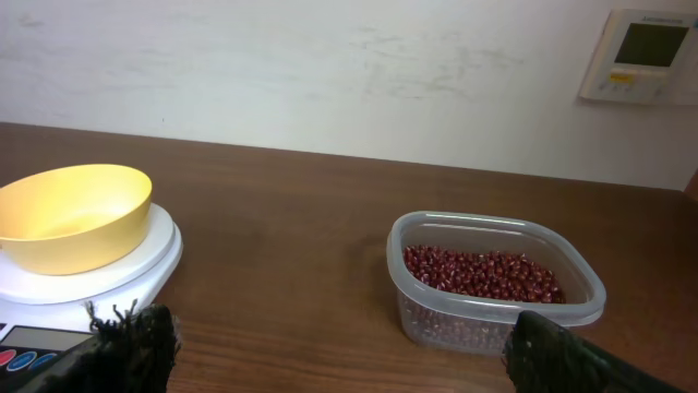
> Q: fingertip offset to the blue MODE button located at x=20, y=361 in gripper frame? Answer in inches. Use a full sentence.
The gripper-frame move from the fingertips to the blue MODE button located at x=20, y=361 is 8.6 in to the left, 5.0 in down and 3.7 in forward.
> How far sideways must you move the gripper to be aligned with the pale-yellow bowl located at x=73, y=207? Answer in inches. Use a full sentence.
The lateral shift required before the jaws line up with the pale-yellow bowl is 10.3 in to the left.
> Estimate how much forward motion is left before the fingertips draw level with the pale-yellow bowl. Answer in inches. Use a full sentence.
Measured along the approach axis, the fingertips are short of the pale-yellow bowl by 8.9 in.
> you're the gripper. is the scale located at x=45, y=320 less than 20 in from your fingertips? Write 1 for yes and 0 for no.
1
